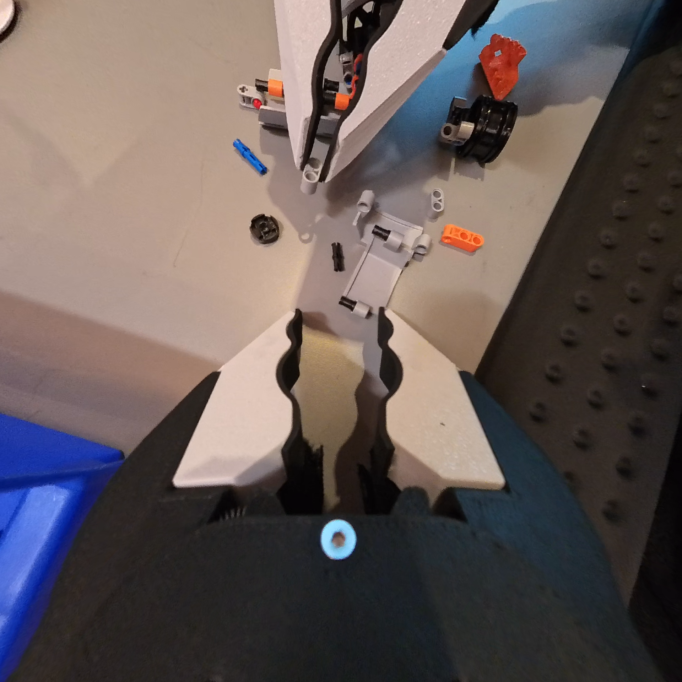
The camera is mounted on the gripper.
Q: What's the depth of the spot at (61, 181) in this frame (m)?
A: 0.16 m.
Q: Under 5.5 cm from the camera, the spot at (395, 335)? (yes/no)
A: No.
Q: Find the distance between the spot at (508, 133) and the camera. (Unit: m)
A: 0.16 m.
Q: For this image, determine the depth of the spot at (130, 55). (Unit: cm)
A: 18 cm.
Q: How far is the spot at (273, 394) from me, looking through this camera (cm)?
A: 8 cm.
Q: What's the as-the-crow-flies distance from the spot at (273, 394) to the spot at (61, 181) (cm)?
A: 18 cm.
